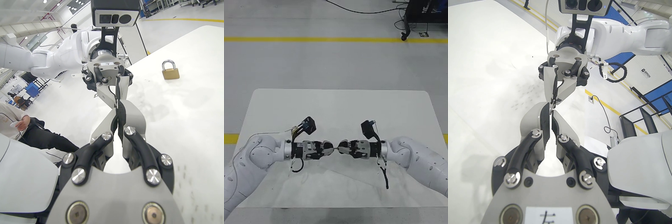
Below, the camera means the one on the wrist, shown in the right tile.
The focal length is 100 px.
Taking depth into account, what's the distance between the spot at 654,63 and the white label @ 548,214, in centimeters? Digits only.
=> 420.8
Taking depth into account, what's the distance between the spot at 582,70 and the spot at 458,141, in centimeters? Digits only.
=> 24.4
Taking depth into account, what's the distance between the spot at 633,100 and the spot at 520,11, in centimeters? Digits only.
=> 404.1
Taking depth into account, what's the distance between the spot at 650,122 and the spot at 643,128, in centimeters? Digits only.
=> 135.1
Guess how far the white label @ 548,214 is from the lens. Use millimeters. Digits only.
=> 49
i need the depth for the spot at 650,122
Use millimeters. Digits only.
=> 1796
